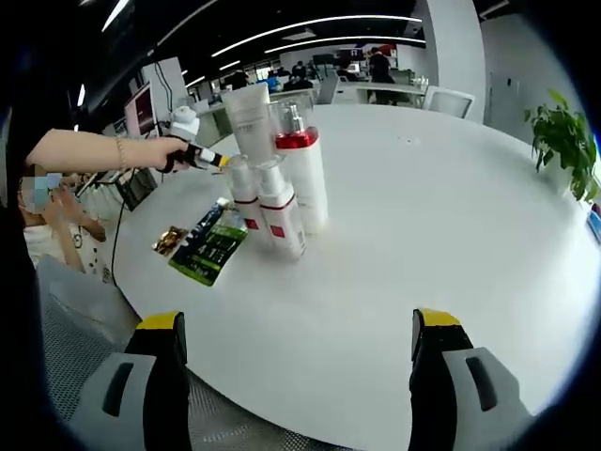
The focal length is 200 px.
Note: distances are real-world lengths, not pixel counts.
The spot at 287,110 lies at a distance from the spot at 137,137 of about 860mm.
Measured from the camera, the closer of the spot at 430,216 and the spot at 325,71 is the spot at 430,216.
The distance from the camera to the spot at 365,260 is 213mm.
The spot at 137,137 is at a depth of 593mm.
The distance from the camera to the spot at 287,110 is 161mm.
